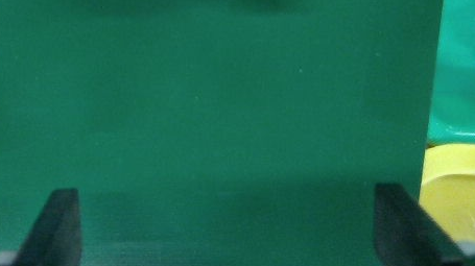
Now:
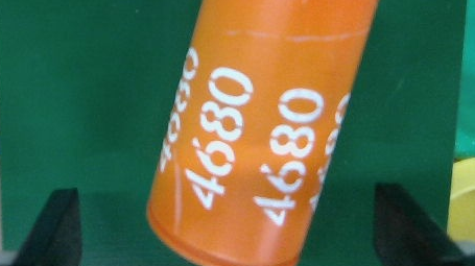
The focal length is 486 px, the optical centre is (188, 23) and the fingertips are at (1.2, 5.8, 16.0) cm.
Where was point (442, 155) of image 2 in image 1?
[415, 140]
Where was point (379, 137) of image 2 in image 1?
[355, 118]
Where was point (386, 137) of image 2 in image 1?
[362, 118]
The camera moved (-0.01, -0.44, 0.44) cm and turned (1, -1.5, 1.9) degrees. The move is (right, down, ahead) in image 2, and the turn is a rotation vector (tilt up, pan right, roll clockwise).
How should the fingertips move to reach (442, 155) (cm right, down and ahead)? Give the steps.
In image 1: (415, 140)
Lens distortion: small, but the shift is too small to rely on once the turn is undone
Depth by eye ≈ 15.9 cm
Right of the camera = (x - centre x) * depth / focal length = (442 - 188) * 15.9 / 486 = 8.3 cm
Down from the camera = (y - centre y) * depth / focal length = (155 - 23) * 15.9 / 486 = 4.3 cm
Offset = (right, down, depth) - fingertips = (8.3, 4.3, 15.9) - (1.2, 5.8, 16.0) = (7.1, -1.5, -0.1) cm
Is that point where the fingertips would close? no
